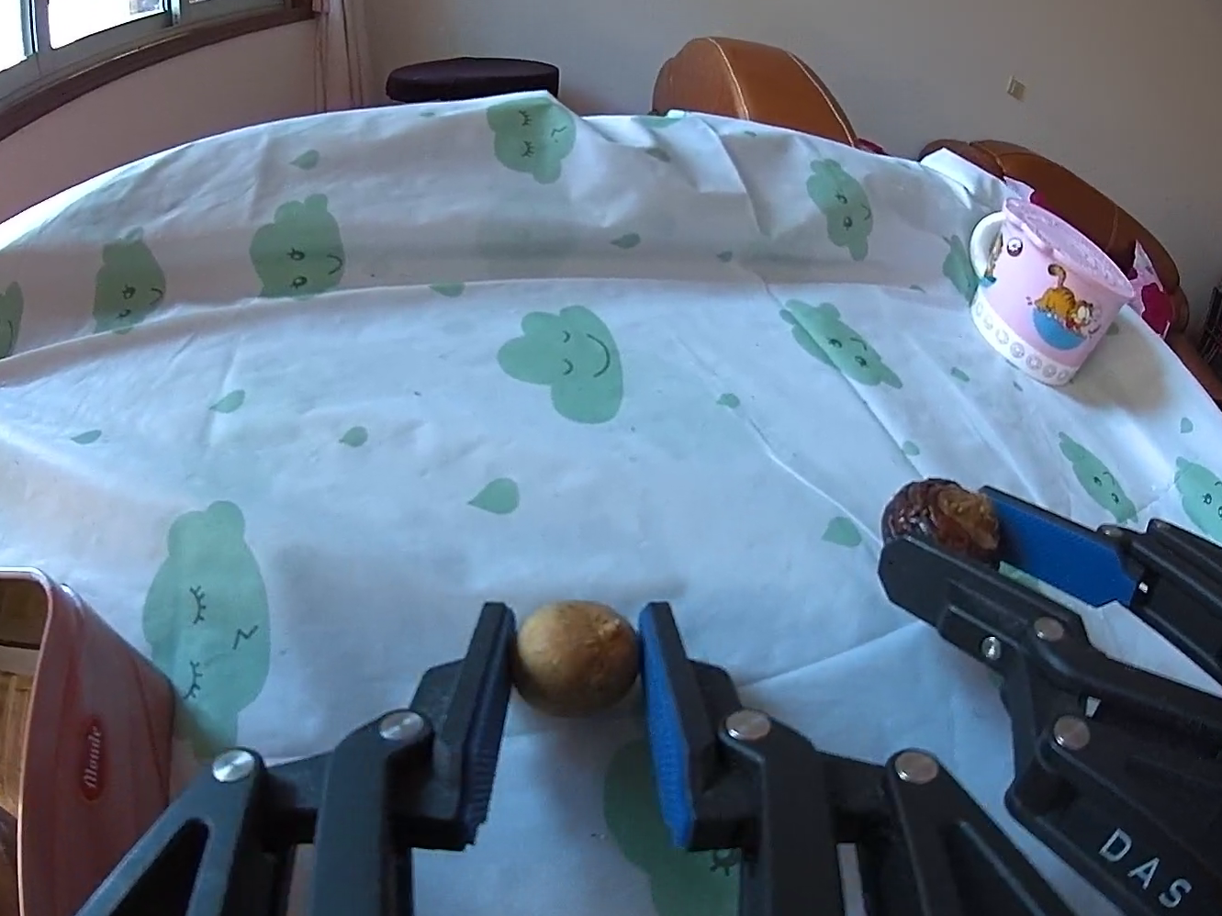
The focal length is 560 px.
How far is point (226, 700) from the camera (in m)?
0.11
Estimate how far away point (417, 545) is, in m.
0.14
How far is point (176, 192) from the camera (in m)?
0.19
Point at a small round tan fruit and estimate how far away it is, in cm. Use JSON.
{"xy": [576, 656], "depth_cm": 10.4}
